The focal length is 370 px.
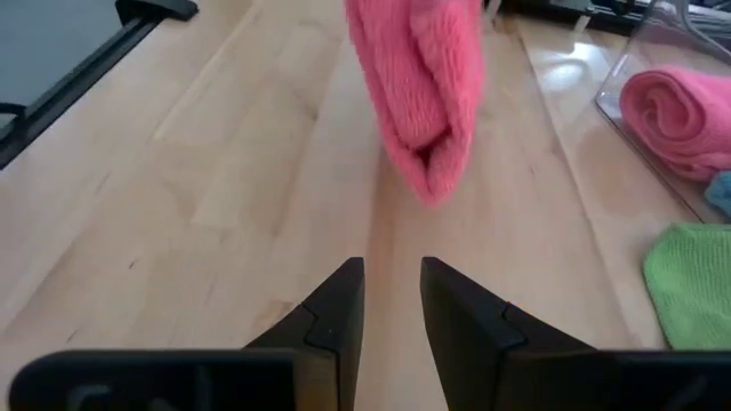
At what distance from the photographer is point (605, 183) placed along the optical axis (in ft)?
0.86

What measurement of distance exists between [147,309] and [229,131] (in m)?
0.12

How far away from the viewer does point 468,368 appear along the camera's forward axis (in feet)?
0.24

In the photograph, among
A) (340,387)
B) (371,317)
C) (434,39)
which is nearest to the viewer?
(340,387)

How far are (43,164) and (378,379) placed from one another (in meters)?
0.21

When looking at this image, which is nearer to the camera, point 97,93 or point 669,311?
point 669,311

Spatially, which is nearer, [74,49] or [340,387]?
[340,387]

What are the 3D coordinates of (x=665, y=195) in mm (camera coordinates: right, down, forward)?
(217, -8, 263)

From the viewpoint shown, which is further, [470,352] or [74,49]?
[74,49]

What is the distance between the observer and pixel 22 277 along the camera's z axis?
0.522 feet

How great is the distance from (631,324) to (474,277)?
84mm

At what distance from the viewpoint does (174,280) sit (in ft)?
0.56

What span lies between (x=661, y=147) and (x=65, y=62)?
435 millimetres

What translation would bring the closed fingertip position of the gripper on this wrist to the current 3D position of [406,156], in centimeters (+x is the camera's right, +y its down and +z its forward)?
(1.0, -4.2, 6.6)

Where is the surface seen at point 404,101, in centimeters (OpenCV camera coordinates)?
(1.8, -4.5, 15.8)

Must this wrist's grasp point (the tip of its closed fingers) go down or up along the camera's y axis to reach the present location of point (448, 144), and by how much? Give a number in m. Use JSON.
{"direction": "up", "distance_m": 0.046}

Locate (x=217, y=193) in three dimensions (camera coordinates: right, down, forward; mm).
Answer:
(-80, -8, 205)

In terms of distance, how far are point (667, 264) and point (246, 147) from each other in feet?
0.85

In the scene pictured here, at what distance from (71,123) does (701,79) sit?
42.5 centimetres

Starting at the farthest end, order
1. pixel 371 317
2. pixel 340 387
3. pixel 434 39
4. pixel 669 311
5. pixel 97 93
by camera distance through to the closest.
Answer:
pixel 97 93 → pixel 669 311 → pixel 371 317 → pixel 434 39 → pixel 340 387

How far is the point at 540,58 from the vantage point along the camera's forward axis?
37.4 cm

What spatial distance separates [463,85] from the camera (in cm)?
15.1

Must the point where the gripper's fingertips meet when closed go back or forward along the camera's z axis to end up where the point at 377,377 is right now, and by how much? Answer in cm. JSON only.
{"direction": "forward", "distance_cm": 4.7}

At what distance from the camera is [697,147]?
25.3 centimetres

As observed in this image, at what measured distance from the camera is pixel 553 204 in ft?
0.79

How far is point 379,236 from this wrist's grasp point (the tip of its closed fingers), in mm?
94

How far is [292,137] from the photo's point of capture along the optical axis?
0.796 ft
